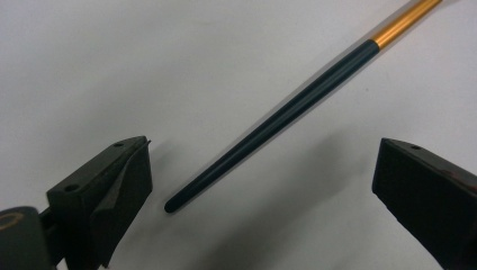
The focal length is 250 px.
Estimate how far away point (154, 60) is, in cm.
10.1
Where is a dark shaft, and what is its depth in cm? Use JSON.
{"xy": [351, 63], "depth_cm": 10.2}
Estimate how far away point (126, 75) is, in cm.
10.1
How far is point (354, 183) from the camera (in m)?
0.109
